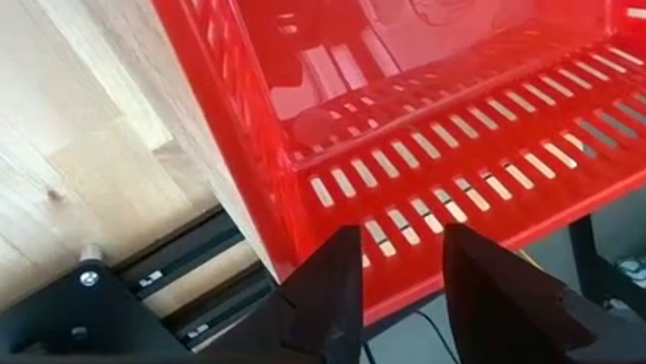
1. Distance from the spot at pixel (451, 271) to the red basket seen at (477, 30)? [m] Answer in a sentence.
The spot at pixel (451, 271) lies at a distance from the red basket seen at (477, 30) of about 0.213 m.
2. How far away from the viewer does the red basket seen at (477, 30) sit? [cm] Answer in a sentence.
The red basket seen at (477, 30) is at a depth of 27.5 cm.
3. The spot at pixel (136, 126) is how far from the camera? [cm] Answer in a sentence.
The spot at pixel (136, 126) sits 28.8 cm from the camera.
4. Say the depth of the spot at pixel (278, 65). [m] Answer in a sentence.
The camera is separated from the spot at pixel (278, 65) by 0.251 m.
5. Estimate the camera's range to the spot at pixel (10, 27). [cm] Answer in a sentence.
Relative to the camera, the spot at pixel (10, 27) sits at a depth of 24.7 cm.
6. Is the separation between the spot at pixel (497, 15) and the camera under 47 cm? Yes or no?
yes
